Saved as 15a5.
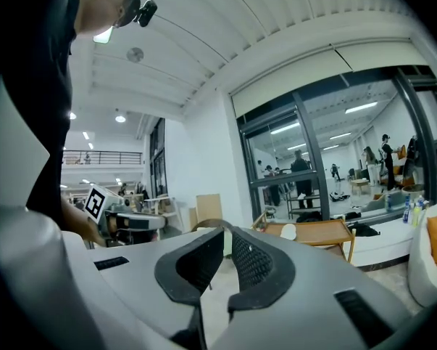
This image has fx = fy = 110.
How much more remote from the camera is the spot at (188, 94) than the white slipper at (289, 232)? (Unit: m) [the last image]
1.25 meters.
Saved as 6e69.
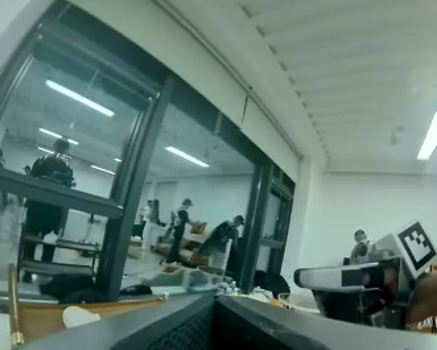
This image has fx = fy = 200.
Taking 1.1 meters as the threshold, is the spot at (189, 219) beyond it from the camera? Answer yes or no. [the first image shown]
Yes.
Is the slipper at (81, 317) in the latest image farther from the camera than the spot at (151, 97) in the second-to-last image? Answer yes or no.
No.
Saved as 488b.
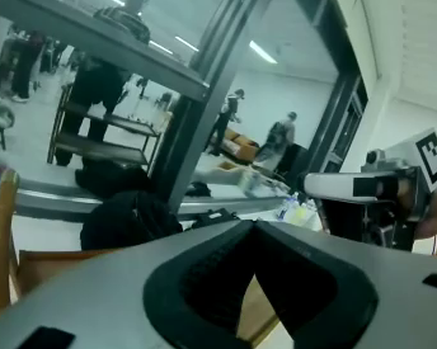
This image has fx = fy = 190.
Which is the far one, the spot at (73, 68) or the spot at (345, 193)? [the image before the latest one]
The spot at (345, 193).
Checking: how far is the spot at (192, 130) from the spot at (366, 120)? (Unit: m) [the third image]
2.80 meters.
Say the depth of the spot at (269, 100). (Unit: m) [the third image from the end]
1.18 meters.
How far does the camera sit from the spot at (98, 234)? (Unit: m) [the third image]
0.66 meters.
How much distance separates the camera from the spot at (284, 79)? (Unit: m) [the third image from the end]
1.00 meters.
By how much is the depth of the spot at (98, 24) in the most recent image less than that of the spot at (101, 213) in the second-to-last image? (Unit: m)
0.59 meters.
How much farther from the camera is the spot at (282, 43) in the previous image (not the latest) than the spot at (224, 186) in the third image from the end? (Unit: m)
0.35 meters.
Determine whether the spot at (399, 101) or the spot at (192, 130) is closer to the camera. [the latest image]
The spot at (192, 130).
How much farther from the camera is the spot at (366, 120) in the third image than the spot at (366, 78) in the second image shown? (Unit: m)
0.42 meters.
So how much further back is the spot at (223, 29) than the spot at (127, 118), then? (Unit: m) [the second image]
0.25 meters.
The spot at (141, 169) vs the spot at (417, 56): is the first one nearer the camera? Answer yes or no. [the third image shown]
Yes.
